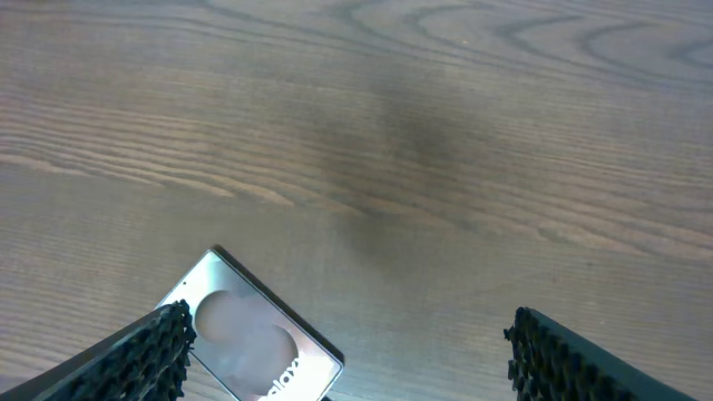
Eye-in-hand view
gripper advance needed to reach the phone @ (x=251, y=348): 15 cm
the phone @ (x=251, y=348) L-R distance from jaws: Left: 9 cm
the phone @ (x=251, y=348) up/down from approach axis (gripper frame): Down: 18 cm
